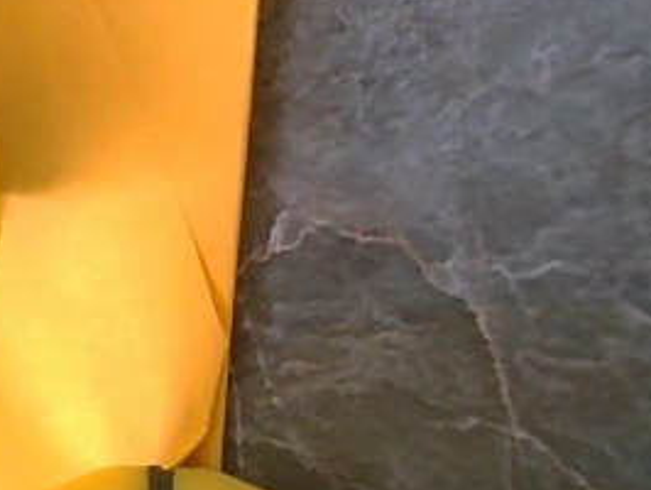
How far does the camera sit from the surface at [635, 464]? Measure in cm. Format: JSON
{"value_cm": 7.5}
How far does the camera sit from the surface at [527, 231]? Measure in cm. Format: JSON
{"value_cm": 7.5}
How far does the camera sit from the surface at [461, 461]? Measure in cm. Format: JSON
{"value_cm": 8.1}
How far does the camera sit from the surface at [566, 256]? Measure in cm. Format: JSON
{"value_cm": 7.4}
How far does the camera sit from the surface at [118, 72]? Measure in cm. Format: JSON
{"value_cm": 8.5}
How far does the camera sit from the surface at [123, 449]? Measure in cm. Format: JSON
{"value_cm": 9.4}
